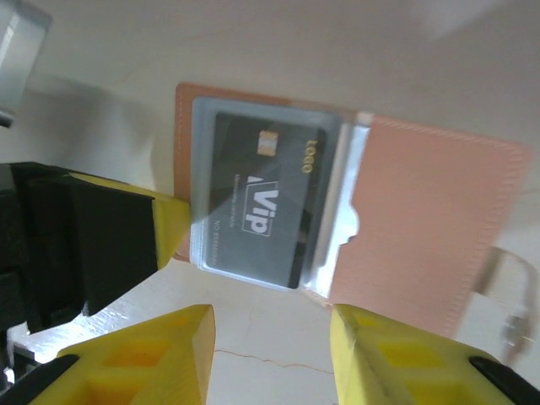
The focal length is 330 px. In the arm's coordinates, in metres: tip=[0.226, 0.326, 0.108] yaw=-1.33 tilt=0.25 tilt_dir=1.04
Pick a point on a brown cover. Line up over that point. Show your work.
Brown cover: at (435, 190)
Where the gripper would land: (300, 225)
Gap right in the image ≈ 0.064 m
Gap up in the image ≈ 0.019 m
Image right, in the arm's axes = (cos(yaw), sin(yaw)) = (cos(-1.33), sin(-1.33)) = (0.238, -0.971)
Image up, in the arm's axes = (-sin(yaw), cos(yaw)) = (0.971, 0.238)
Move = gap right × image right + gap up × image up = 0.064 × (0.238, -0.971) + 0.019 × (0.971, 0.238) = (0.034, -0.058) m
Goal = tip + move = (0.226, 0.326) + (0.034, -0.058) = (0.260, 0.268) m
Length of the move = √(0.034² + (-0.058)²) = 0.067 m
Lined up already (within 0.02 m)? 0.067 ≥ 0.02, so no
